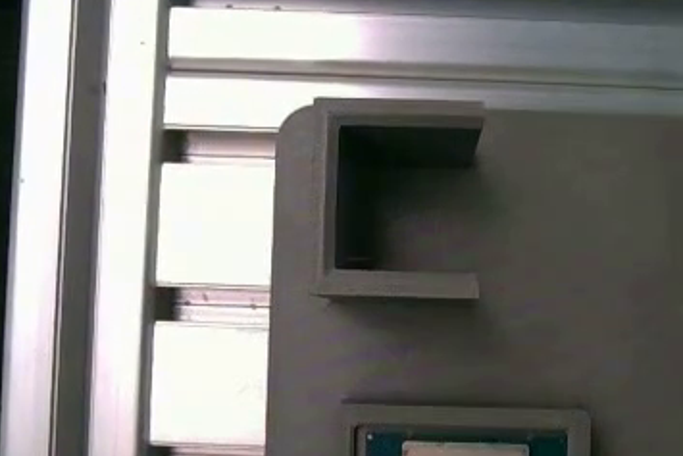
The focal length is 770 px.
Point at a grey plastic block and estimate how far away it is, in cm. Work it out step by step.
Location: (372, 139)
Edge pixels: (382, 101), (382, 299)
Size in the image = 299 − 101 = 198 px
Real size ≈ 3.8 cm
Distance from the camera = focal length × real size / size in the image = 770 × 3.8 / 198 = 14.8 cm
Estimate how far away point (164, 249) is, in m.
0.194
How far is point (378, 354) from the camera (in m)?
0.185
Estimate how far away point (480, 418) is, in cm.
17.5
